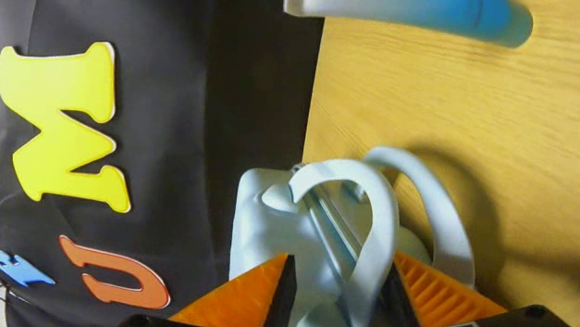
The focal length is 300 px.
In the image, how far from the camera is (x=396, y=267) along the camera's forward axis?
0.12 meters

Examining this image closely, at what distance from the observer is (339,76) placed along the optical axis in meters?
0.37

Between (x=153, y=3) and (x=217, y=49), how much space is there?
0.14 meters

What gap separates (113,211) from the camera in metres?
0.52

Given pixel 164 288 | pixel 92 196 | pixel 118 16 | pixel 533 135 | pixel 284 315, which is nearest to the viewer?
pixel 284 315

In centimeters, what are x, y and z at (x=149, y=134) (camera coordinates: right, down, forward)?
(-23.8, -4.7, 45.1)

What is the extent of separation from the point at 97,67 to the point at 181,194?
293mm

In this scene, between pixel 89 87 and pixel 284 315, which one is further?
pixel 89 87

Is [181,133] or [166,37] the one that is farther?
[181,133]

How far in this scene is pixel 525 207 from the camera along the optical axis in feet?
0.42

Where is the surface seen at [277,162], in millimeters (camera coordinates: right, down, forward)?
(-21, -1, 514)

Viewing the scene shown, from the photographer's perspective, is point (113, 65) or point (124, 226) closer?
point (113, 65)

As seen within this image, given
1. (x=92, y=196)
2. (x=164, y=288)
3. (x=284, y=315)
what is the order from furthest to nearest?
(x=164, y=288), (x=92, y=196), (x=284, y=315)

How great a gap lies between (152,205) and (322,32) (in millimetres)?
465

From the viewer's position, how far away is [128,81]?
40.4cm

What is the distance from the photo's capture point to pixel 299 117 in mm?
481

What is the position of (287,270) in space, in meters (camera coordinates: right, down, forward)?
(-0.003, 0.054, 0.124)

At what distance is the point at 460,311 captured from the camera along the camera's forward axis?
0.08 meters

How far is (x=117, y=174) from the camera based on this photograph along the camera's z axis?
0.48 metres

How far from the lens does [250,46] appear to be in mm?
411

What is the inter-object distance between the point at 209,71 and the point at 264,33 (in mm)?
106

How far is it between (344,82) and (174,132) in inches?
11.26

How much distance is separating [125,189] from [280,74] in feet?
1.22
